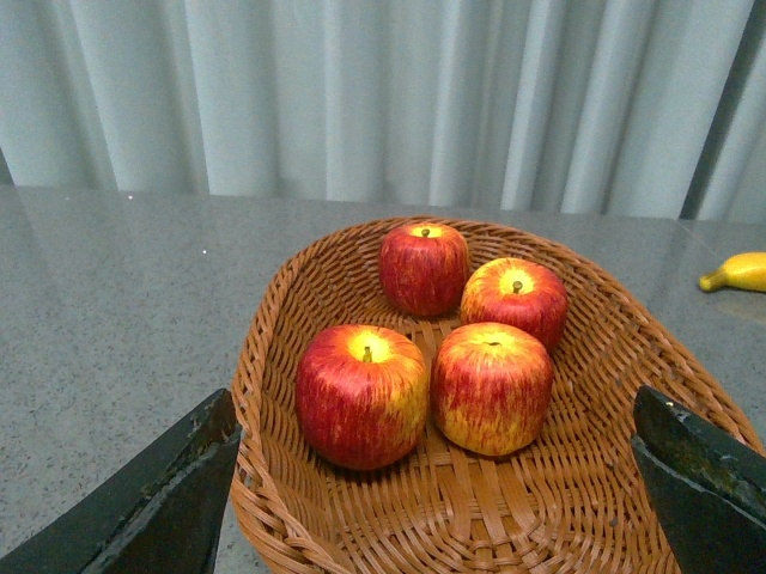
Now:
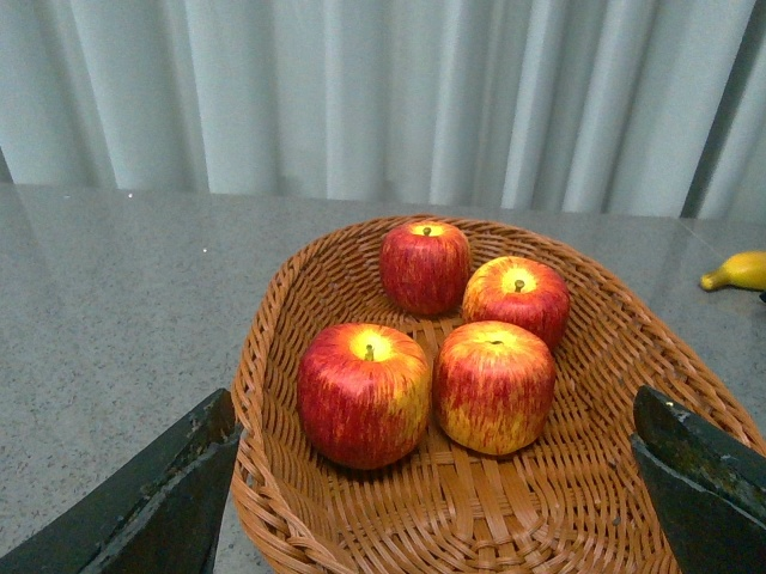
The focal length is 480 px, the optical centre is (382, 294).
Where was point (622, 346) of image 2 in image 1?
[620, 347]
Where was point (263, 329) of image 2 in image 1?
[262, 330]
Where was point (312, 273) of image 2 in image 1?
[311, 274]
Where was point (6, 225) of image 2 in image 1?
[6, 226]
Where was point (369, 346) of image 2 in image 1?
[367, 347]
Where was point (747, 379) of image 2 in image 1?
[745, 380]
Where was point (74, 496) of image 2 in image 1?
[74, 497]
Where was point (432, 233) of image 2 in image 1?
[431, 235]
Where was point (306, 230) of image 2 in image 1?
[306, 231]
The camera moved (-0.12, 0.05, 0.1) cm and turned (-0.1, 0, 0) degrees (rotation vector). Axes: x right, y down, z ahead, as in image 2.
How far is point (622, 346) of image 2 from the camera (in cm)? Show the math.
In image 1: (620, 347)
Lens distortion: small
With the camera's turn undone = (620, 347) rotated by (0.1, 0, 0) degrees = (620, 346)
Shift in x = 620 - 622 = -2 px, too small to triangulate
Estimated depth ≈ 29.5 cm
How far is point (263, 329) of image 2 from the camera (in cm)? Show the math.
In image 1: (262, 330)
Lens distortion: small
With the camera's turn undone = (262, 330) rotated by (0.1, 0, 0) degrees = (262, 329)
Shift in x = 262 - 263 = -1 px, too small to triangulate
Estimated depth ≈ 27.2 cm
